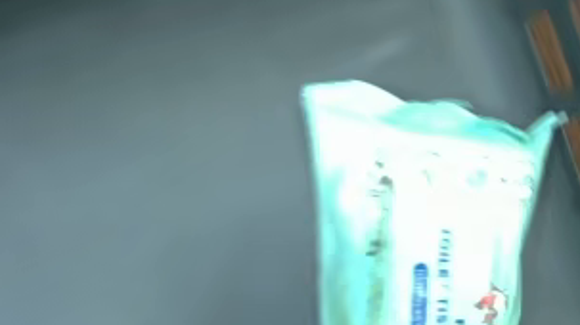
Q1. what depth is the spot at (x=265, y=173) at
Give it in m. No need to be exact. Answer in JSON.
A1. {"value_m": 0.21}

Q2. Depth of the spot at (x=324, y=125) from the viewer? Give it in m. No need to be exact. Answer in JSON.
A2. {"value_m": 0.20}

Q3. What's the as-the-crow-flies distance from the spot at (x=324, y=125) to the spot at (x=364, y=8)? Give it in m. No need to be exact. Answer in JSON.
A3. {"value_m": 0.04}

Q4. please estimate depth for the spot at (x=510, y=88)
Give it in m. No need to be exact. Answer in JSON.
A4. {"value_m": 0.21}

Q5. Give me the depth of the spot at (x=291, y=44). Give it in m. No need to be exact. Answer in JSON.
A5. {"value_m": 0.21}

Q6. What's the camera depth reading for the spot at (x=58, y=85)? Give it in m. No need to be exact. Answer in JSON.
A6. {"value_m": 0.20}

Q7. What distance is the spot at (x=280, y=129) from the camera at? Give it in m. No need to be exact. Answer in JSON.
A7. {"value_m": 0.21}

